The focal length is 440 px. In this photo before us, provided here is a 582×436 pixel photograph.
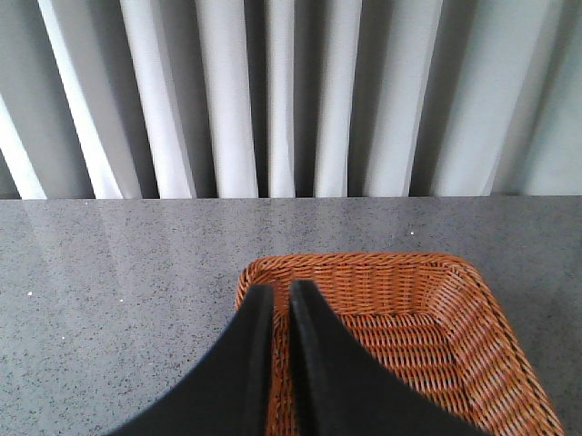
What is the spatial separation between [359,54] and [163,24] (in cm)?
24.6

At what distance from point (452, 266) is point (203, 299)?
27.6cm

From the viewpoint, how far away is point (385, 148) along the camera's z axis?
0.639m

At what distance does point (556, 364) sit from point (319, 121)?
0.394 meters

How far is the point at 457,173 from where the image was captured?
667 mm

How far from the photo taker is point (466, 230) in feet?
2.028

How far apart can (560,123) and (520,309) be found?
28.7cm

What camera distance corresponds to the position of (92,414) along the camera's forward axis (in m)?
0.401

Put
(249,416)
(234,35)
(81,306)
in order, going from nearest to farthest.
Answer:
(249,416), (81,306), (234,35)

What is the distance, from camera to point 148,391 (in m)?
0.419

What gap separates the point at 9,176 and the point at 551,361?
753 mm

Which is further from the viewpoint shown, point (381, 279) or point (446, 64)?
point (446, 64)

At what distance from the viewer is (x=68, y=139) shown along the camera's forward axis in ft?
2.132

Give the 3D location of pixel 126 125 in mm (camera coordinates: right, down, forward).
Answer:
(-231, -101, 629)

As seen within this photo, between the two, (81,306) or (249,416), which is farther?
(81,306)

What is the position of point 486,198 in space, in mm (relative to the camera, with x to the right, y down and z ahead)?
(297, 1, 682)

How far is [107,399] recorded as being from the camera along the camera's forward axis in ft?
1.354

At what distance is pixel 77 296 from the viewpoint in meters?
0.518

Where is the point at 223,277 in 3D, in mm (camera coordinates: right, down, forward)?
(-83, 97, 541)

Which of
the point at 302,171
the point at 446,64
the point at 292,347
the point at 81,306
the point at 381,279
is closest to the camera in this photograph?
the point at 292,347

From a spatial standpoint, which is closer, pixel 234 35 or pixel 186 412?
pixel 186 412

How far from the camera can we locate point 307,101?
617 millimetres

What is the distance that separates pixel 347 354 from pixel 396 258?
1.338 ft
